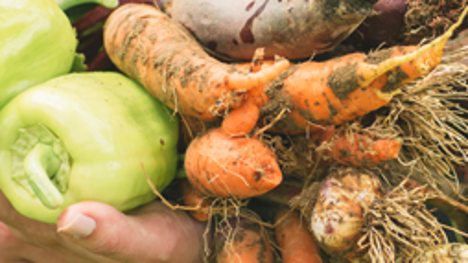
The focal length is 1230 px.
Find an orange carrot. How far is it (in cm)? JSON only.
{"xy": [343, 87], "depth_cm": 61.1}
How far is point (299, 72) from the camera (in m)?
0.626
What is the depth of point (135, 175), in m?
0.615
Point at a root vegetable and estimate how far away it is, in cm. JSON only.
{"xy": [179, 65], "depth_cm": 61.7}
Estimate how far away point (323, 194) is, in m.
0.622
